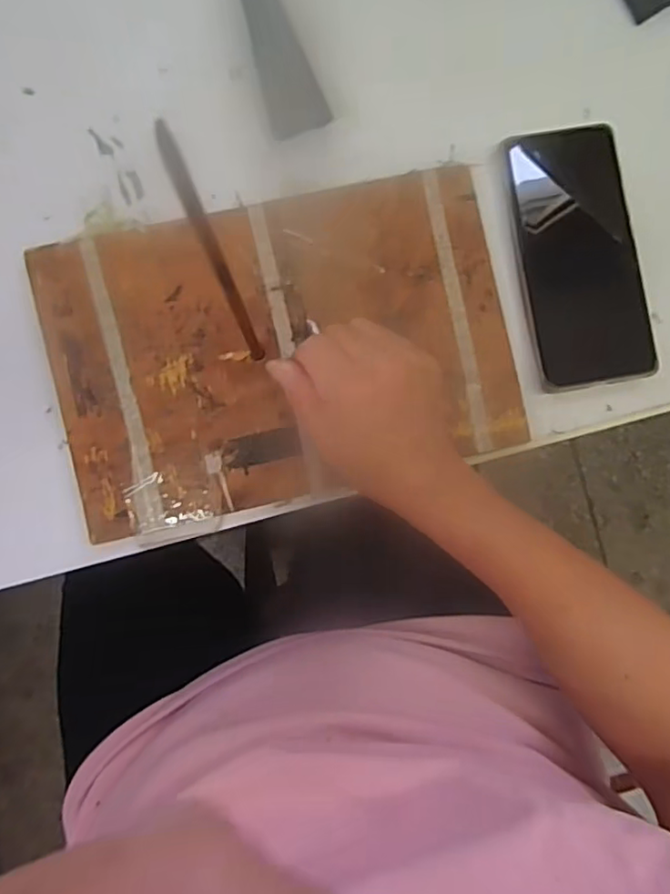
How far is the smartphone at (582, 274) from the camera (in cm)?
37.5
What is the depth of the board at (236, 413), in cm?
36.6
